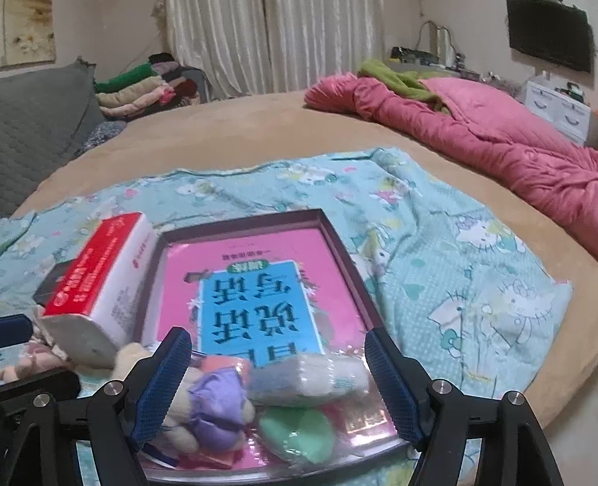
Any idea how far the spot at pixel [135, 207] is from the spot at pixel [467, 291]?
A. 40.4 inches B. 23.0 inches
B
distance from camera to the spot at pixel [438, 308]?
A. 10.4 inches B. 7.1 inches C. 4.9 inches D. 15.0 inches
A
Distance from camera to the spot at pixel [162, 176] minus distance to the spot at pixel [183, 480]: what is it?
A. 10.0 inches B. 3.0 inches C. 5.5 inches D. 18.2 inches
D
